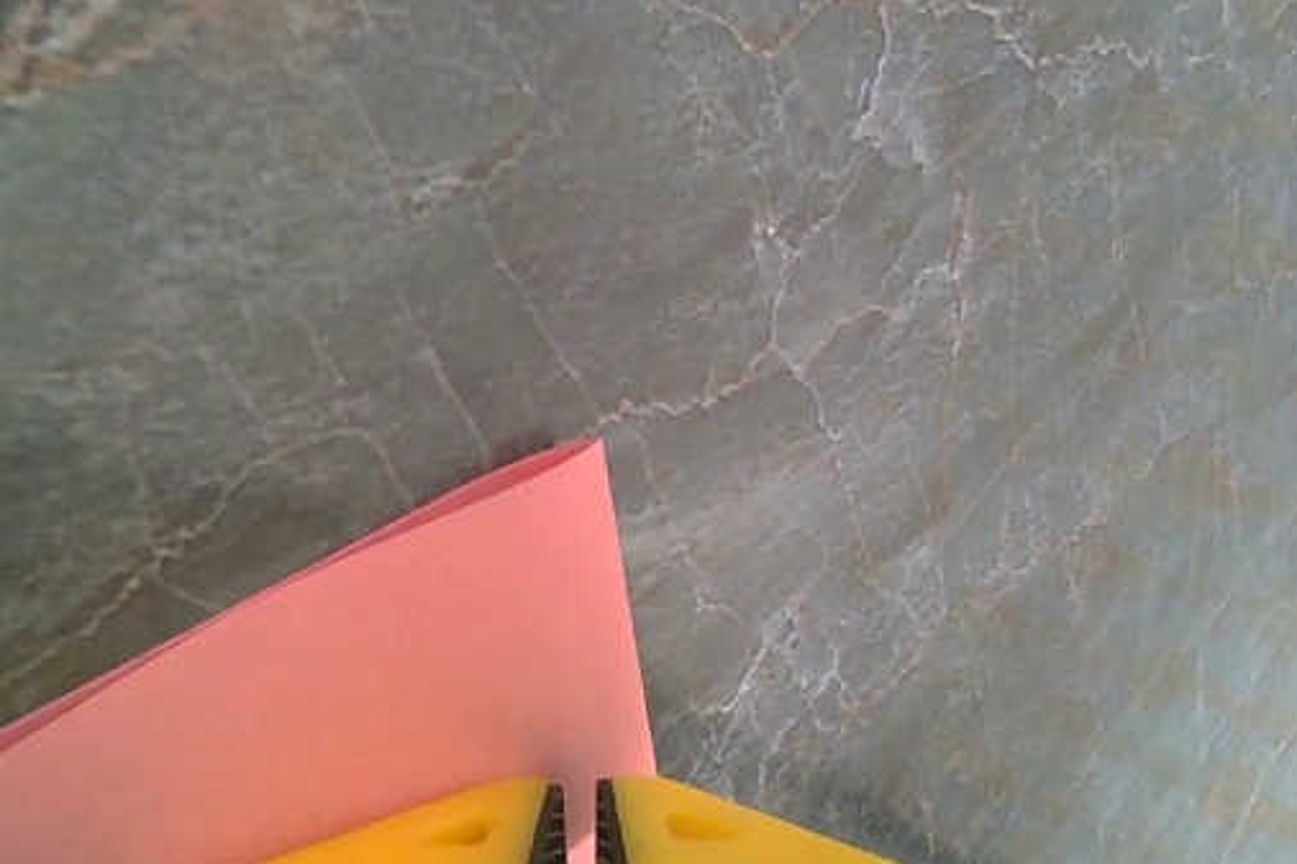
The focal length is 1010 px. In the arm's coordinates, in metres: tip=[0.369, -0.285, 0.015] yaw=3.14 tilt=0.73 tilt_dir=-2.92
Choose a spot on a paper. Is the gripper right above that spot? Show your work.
Paper: at (452, 655)
Spot straight below the gripper: (573, 818)
Offset right in the image: about -0.012 m
Offset up in the image: about 0.022 m
Image right, in the arm's axes = (cos(yaw), sin(yaw)) = (cos(3.14), sin(3.14)) = (-1.000, 0.002)
Image up, in the arm's axes = (-sin(yaw), cos(yaw)) = (-0.002, -1.000)
Move = offset right * image right + offset up * image up = -0.012 * (-1.000, 0.002) + 0.022 * (-0.002, -1.000) = (0.012, -0.022) m
New position = tip + move = (0.369, -0.285) + (0.012, -0.022) = (0.381, -0.307) m
Length of the move = sqrt(0.012^2 + (-0.022)^2) = 0.025 m
Lined up (within 0.02 m)? 0.025 >= 0.02, so no
